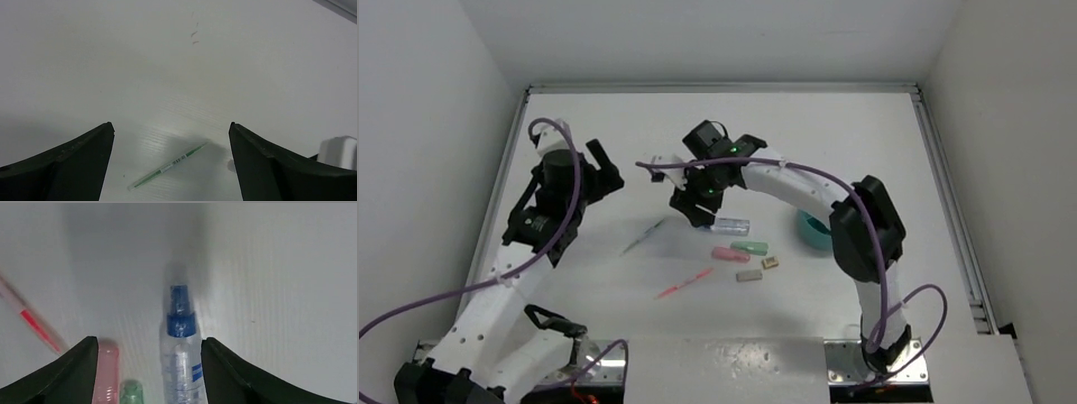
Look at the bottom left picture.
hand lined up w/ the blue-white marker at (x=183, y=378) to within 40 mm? No
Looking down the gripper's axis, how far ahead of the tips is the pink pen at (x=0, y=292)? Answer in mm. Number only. 83
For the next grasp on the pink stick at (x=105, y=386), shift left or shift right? left
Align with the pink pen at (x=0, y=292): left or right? left
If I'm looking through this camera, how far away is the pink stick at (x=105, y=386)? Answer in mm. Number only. 251
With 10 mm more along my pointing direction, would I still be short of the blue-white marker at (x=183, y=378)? Yes
